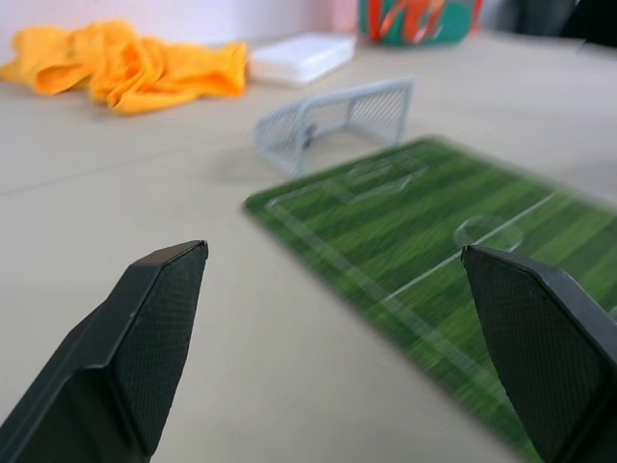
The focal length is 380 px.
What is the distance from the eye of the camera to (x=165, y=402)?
7.3 cm

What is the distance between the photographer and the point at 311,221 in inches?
9.36

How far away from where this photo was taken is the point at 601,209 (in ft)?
0.82

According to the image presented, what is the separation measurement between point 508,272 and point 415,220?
0.528ft

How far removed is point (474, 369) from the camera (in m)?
0.15

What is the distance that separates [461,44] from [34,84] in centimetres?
71.3

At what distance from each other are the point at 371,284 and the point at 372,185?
4.03 inches

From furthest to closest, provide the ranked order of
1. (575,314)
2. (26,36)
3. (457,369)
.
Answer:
1. (26,36)
2. (457,369)
3. (575,314)

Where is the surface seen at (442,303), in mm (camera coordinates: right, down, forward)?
(64, 33, 180)

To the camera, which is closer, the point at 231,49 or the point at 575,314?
the point at 575,314

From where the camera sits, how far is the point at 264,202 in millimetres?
255

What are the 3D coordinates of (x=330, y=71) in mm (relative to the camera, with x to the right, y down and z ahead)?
(32, -232, 545)

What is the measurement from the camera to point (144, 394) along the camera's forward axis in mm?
64

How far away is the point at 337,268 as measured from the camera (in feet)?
0.66

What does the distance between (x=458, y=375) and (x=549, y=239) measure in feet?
0.41

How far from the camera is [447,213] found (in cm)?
24.5

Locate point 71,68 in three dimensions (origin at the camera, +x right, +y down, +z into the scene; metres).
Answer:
(-0.283, -0.197, 0.450)

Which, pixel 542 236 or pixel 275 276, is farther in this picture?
pixel 542 236

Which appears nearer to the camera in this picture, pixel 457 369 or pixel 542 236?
pixel 457 369

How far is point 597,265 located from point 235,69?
404 mm

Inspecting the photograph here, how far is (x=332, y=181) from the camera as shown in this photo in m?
0.28

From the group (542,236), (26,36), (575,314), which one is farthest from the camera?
(26,36)
